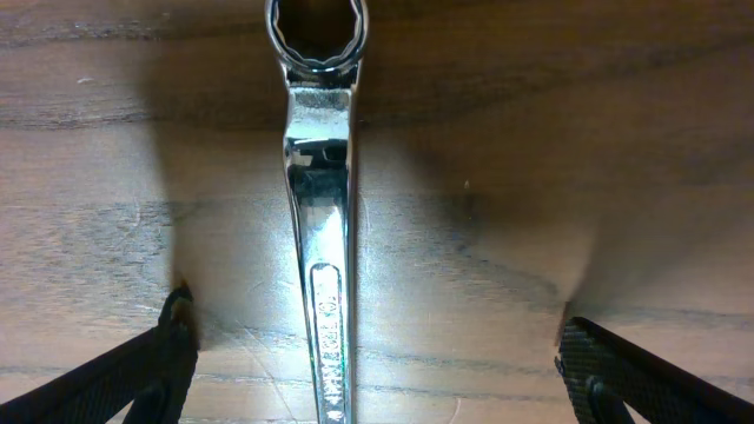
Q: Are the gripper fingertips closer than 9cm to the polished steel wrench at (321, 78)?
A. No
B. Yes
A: B
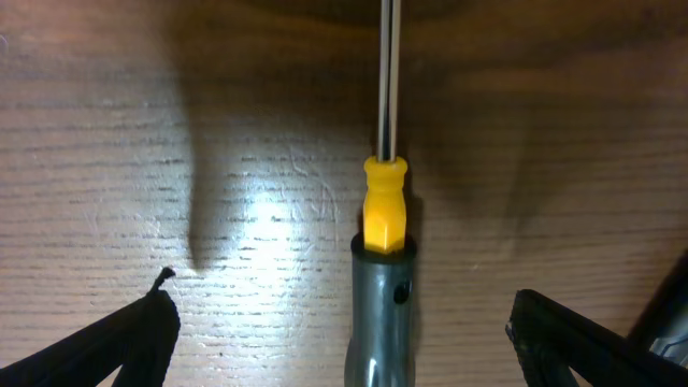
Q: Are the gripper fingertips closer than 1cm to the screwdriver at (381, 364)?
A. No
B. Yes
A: A
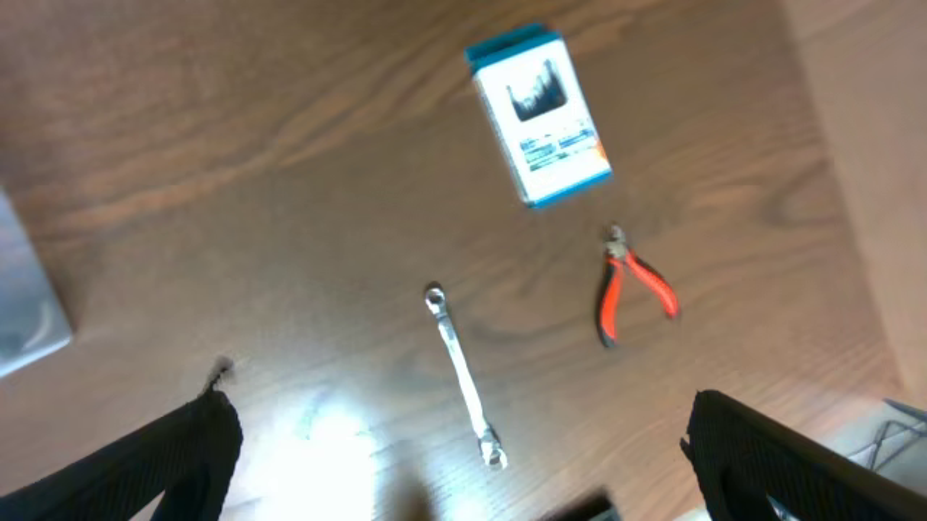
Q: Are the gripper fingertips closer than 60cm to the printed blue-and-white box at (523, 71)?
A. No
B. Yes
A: B
